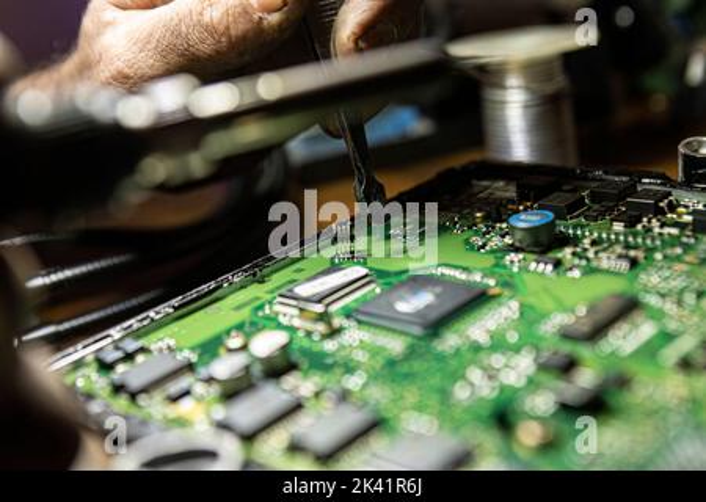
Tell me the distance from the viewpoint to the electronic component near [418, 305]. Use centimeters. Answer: About 30 centimeters.
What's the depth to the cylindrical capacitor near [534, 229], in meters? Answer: Maybe 0.32 meters.
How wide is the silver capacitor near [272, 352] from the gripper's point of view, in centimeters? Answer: Close to 1 centimeter.
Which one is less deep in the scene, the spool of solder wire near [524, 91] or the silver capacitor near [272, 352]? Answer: Closer: the silver capacitor
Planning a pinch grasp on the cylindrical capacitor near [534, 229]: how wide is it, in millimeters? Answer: Looks like 11 millimeters.
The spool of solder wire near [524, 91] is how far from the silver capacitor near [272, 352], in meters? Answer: Approximately 0.22 meters.
